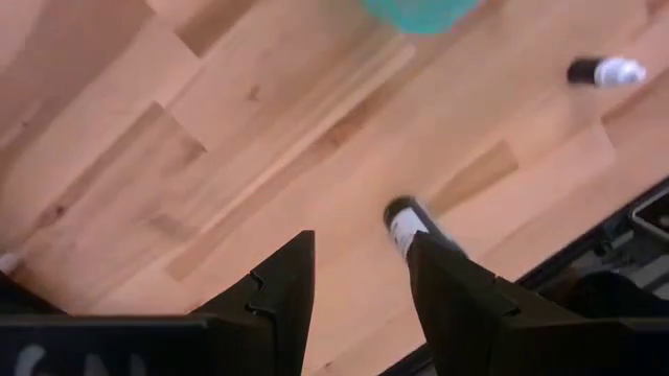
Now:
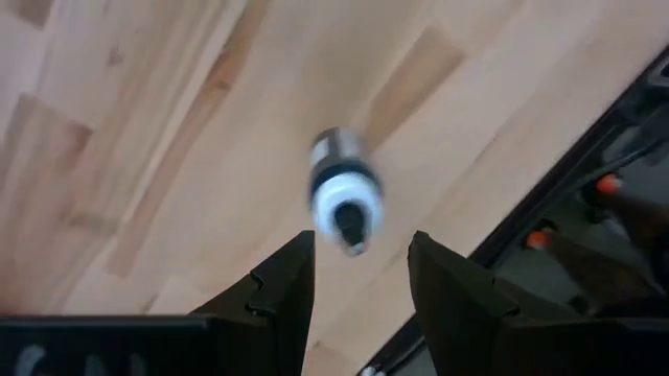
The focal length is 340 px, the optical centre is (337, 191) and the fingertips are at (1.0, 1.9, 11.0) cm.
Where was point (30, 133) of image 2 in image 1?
[147, 136]
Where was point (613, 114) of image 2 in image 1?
[597, 230]
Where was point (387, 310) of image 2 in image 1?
[399, 342]
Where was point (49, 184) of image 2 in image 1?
[146, 183]
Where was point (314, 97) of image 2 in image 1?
[403, 169]
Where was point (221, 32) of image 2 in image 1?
[351, 100]
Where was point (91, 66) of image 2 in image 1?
[230, 96]
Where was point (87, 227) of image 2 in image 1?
[162, 230]
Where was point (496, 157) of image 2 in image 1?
[514, 243]
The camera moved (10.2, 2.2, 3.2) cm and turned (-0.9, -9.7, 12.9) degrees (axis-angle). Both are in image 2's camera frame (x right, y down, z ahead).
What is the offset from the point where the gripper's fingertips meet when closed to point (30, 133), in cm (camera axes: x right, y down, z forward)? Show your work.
Match in image 1: (147, 136)
Lens distortion: small
With the camera's turn undone = (147, 136) rotated by (0.9, 9.7, -12.9) degrees = (209, 169)
Shift in x = 209 - 30 = 179 px
Pixels from centre = 209 - 337 = -128 px
Depth = (focal length × move right - pixels from centre × move ahead) / shift = (340 × 10.2 - (-128) × 3.2) / 179 = (3468 - (-409.6)) / 179 = 3877.6 / 179 = 21.7 cm
Right of the camera ≈ -19.9 cm
Down from the camera ≈ -3.8 cm
Offset = (right, down, depth) - fingertips = (-19.9, -3.8, 21.7) - (1.0, 1.9, 11.0) = (-20.9, -5.7, 10.7) cm
If I closed now, would that point be between the fingertips? no
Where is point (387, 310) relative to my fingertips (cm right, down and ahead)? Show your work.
Match in image 1: (399, 342)
Lens distortion: small
With the camera's turn undone = (399, 342) rotated by (0.9, 9.7, -12.9) degrees = (494, 319)
Shift in x = 494 - 387 = 107 px
Pixels from centre = 494 - 337 = 157 px
Depth = (focal length × move right - pixels from centre × move ahead) / shift = (340 × 10.2 - 157 × 3.2) / 107 = (3468 - 502.4) / 107 = 2965.6 / 107 = 27.7 cm
Right of the camera = (x - centre x) × depth / focal length = (387 - 337) × 27.7 / 340 = 4.1 cm
Down from the camera = (y - centre y) × depth / focal length = (310 - 191) × 27.7 / 340 = 9.7 cm
Offset = (right, down, depth) - fingertips = (4.1, 9.7, 27.7) - (1.0, 1.9, 11.0) = (3.1, 7.8, 16.7) cm
If I closed now, would that point be between the fingertips? no
